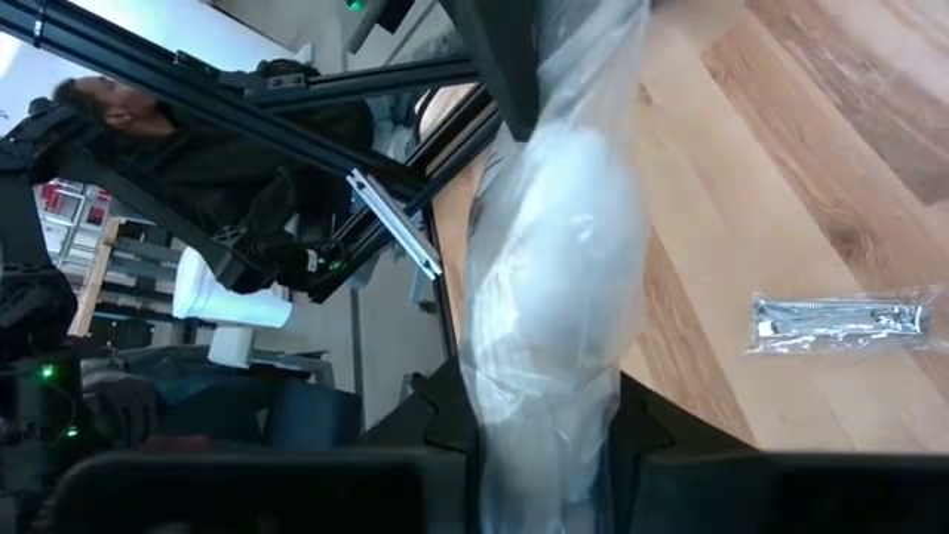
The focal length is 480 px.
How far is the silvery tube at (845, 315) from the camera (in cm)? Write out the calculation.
Real span ≈ 2.8 cm
Edges: (845, 297), (847, 349)
Span in pixels = √((847 − 845)² + (349 − 297)²) = 52 px
Depth = focal length × real span ÷ span in pixels = 480 × 2.8 ÷ 52 = 25.8 cm
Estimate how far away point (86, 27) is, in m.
0.375
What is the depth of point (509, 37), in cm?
8.4
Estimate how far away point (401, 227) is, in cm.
55.2
